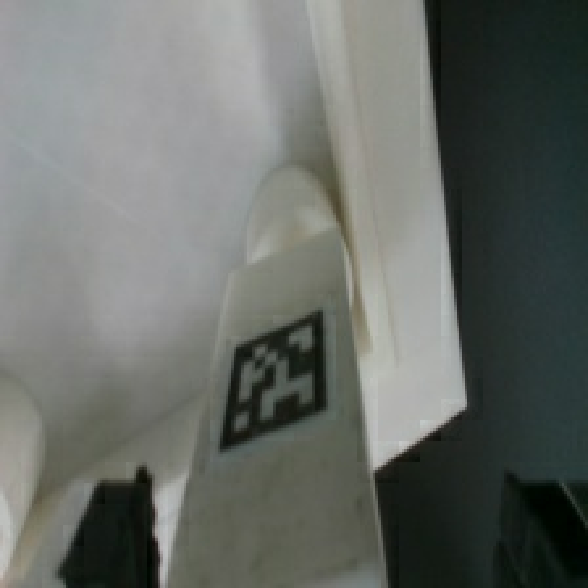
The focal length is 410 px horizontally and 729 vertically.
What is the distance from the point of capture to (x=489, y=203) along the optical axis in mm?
159

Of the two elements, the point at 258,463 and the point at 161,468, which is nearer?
the point at 258,463

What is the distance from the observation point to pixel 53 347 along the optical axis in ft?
0.48

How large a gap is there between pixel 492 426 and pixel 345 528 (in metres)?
0.15

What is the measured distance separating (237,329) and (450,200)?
0.315ft

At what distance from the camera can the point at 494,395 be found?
18.0 cm

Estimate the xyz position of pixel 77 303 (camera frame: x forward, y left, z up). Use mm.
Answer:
(144, 76, -3)

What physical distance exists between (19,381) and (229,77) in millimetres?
97

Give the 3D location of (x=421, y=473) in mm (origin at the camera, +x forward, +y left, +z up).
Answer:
(185, -55, -46)

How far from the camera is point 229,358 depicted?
0.09 m

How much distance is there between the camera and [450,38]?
5.59 inches

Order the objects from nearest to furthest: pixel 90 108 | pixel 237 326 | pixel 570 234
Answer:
pixel 237 326, pixel 90 108, pixel 570 234

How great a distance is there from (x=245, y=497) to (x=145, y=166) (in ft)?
0.29

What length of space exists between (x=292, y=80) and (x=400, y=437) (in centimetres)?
7.7

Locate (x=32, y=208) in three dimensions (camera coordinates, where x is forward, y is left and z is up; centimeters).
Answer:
(13.5, 8.6, 1.5)

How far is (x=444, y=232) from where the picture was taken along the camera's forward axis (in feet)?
0.42

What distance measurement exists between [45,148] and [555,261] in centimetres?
18.8

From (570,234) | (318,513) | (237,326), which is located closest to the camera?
(318,513)

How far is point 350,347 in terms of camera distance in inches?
3.20

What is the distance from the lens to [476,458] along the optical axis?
0.615 feet

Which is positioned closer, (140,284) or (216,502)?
(216,502)

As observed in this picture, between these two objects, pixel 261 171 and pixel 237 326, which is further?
pixel 261 171

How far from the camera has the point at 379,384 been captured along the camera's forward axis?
0.14 meters
